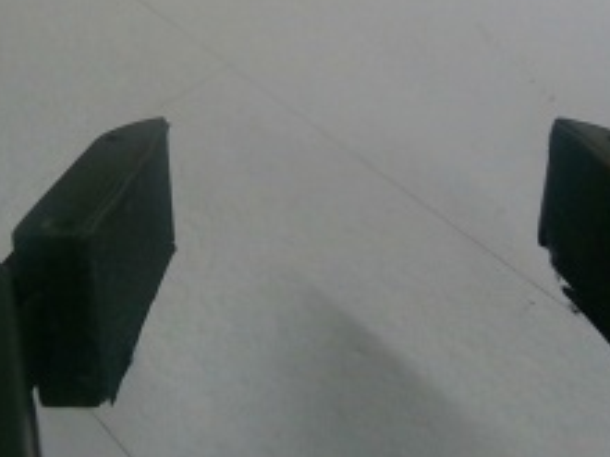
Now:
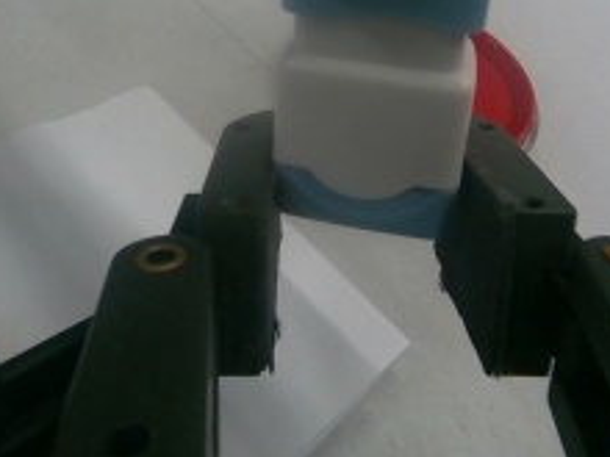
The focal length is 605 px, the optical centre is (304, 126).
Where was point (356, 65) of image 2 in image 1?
out of view
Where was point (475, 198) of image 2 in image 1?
on the gripper
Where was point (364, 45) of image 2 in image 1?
out of view
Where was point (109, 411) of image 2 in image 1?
on the gripper
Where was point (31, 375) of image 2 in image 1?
on the gripper
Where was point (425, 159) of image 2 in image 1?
out of view
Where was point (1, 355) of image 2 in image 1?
out of view
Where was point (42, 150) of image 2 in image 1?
out of view
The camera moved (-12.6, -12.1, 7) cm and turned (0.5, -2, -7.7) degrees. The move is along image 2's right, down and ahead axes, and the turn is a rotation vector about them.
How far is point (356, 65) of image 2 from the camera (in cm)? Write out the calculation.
Match in image 1: out of view, so can't triangulate
Depth by eye ~ 7.4 cm
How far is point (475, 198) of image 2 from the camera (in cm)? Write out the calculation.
Match in image 1: it moves with the camera, so can't triangulate
Depth by eye ~ 8.1 cm
